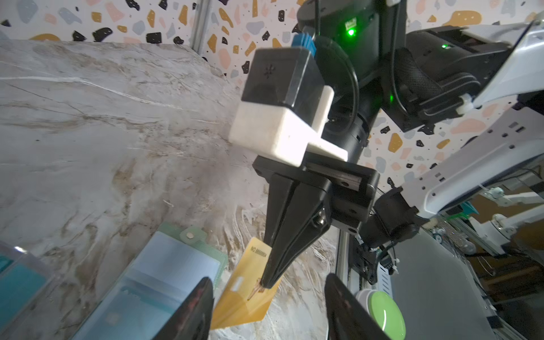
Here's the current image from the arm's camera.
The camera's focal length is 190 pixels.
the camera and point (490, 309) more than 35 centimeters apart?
Yep.

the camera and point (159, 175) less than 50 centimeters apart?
Yep.

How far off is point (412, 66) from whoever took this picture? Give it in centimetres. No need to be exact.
Approximately 17 centimeters.

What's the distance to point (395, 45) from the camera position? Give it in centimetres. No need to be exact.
Approximately 15 centimeters.

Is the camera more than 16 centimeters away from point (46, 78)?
Yep.

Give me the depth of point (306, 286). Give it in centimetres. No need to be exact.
Approximately 33 centimeters.

